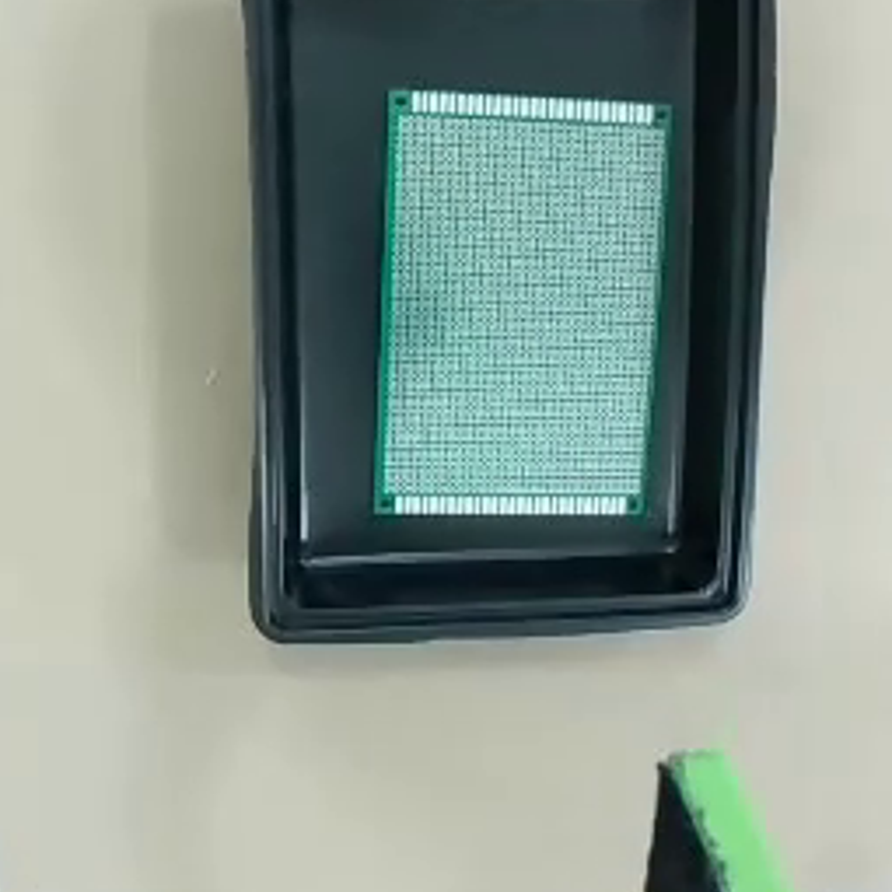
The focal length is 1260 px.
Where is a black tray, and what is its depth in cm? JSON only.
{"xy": [578, 8], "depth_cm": 33.0}
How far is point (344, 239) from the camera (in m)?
0.34
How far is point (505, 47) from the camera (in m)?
0.33
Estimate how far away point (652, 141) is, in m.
0.34
